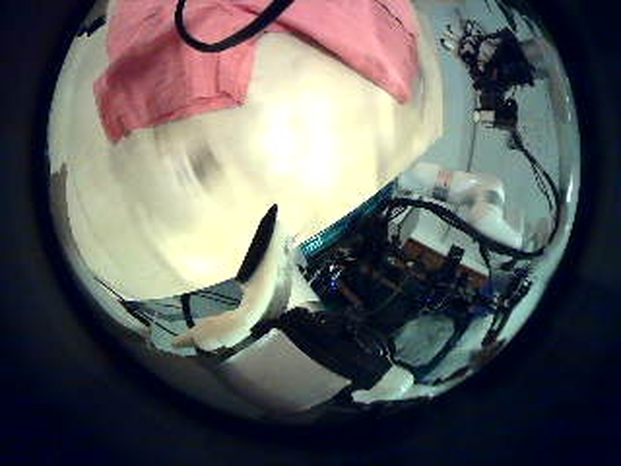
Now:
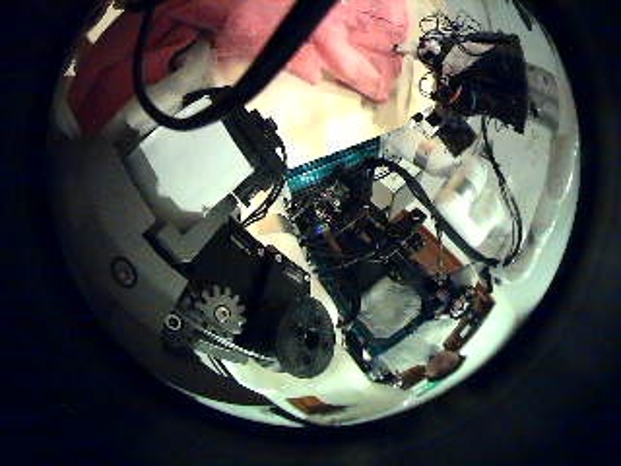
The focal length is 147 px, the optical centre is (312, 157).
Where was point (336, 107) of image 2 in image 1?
[358, 154]
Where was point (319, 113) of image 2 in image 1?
[341, 164]
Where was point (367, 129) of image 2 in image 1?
[387, 171]
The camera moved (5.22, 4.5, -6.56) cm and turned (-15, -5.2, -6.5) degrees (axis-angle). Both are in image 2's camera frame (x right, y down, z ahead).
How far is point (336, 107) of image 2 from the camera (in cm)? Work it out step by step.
Match in image 1: (358, 154)
Lens distortion: small
Without the rotation = (358, 154) rotated by (15, 5.2, 6.5) degrees = (378, 120)
Shift in x = 378 - 336 = 42 px
Pixels from centre = 378 - 312 = 66 px
Depth = (focal length * move right - pixels from centre * move ahead) / shift = (147 * 5.22 - 66 * (-6.56)) / 42 = (767.34 - (-432.96)) / 42 = 1200.3 / 42 = 28.6 cm
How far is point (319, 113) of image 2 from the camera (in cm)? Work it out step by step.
Match in image 1: (341, 164)
Lens distortion: small
Without the rotation = (341, 164) rotated by (15, 5.2, 6.5) degrees = (357, 129)
Shift in x = 357 - 319 = 38 px
Pixels from centre = 357 - 312 = 45 px
Depth = (focal length * move right - pixels from centre * move ahead) / shift = (147 * 5.22 - 45 * (-6.56)) / 38 = (767.34 - (-295.2)) / 38 = 1062.54 / 38 = 28.0 cm
